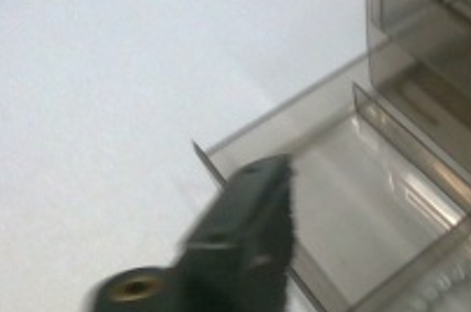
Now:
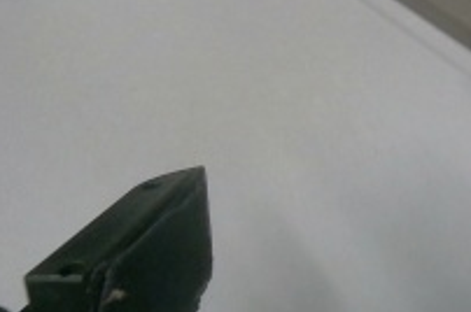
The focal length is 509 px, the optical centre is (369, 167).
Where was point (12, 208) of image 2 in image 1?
out of view
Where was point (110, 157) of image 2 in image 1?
out of view
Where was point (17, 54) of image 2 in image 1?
out of view
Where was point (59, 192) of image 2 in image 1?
out of view
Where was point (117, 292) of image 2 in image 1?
on the gripper
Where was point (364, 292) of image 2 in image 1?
out of view
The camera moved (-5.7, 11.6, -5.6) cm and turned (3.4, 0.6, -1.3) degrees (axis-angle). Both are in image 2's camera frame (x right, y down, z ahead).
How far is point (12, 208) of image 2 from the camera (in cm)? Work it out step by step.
In image 1: out of view, so can't triangulate
Estimated depth ≈ 17.0 cm
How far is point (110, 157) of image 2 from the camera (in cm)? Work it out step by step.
In image 1: out of view, so can't triangulate
Estimated depth ≈ 18.3 cm
